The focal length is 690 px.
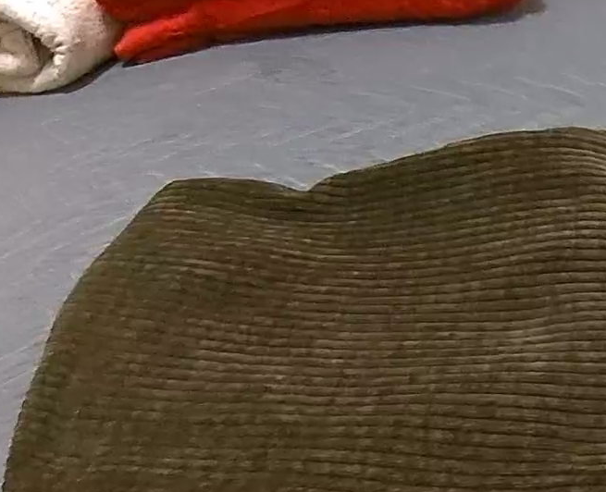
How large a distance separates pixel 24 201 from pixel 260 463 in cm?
57.4

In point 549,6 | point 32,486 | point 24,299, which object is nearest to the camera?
point 32,486

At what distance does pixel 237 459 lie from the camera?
241 millimetres

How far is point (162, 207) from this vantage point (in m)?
0.378

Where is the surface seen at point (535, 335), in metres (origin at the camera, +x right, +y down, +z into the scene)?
(0.086, 0.032, 0.251)

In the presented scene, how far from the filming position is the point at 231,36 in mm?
985

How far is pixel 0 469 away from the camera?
393mm

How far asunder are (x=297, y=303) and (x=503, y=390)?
10.5 centimetres

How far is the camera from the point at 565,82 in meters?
0.652

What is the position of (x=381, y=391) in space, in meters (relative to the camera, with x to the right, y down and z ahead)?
(0.028, 0.053, 0.250)

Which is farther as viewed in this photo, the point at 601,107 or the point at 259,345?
the point at 601,107

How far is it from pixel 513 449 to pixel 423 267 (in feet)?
0.356

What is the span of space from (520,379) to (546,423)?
0.022 meters

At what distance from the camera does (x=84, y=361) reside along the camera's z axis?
0.303 m

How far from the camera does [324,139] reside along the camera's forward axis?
0.643 m

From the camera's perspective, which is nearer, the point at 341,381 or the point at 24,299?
the point at 341,381

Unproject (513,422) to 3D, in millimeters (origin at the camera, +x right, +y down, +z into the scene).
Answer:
(69, 58, 221)

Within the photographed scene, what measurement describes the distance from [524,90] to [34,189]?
0.516m

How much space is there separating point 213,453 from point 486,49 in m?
0.639

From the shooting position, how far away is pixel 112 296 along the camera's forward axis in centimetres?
32.9

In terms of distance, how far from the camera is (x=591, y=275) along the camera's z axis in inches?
10.41

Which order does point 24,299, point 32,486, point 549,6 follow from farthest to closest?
point 549,6 > point 24,299 > point 32,486

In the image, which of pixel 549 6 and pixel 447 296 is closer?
pixel 447 296
